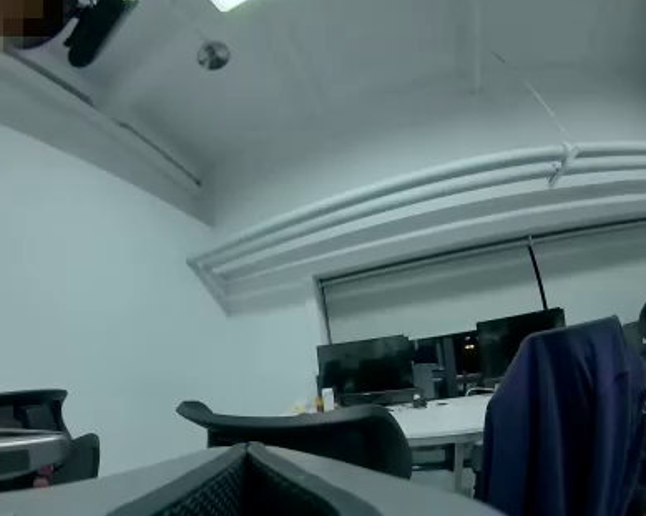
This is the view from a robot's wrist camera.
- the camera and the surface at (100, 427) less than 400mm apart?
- no
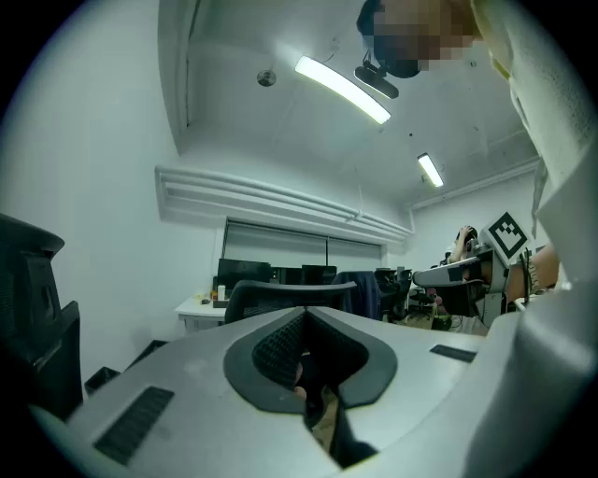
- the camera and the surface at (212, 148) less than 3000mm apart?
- yes
